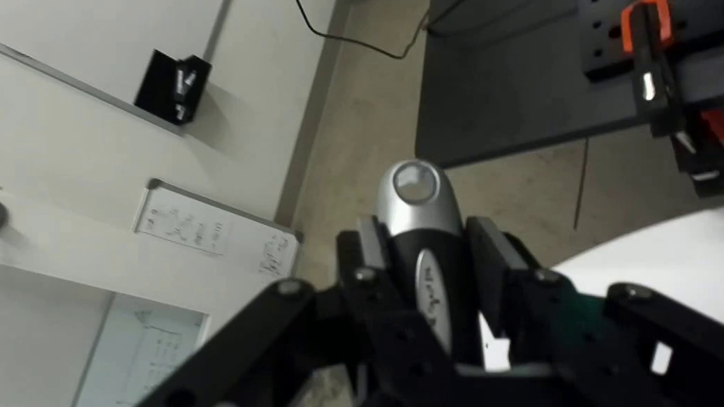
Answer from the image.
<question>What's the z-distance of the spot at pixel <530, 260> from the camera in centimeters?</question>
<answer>14.6</answer>
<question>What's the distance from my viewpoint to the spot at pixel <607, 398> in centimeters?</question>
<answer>8.5</answer>
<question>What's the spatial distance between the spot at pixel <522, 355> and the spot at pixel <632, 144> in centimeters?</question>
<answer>119.0</answer>
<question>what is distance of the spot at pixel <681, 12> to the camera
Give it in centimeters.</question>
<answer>35.3</answer>
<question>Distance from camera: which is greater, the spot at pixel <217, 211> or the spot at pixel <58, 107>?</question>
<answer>spot at pixel <217, 211></answer>
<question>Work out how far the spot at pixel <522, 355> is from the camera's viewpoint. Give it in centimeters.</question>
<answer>12.8</answer>
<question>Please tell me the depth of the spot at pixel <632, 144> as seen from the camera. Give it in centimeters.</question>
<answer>116.8</answer>
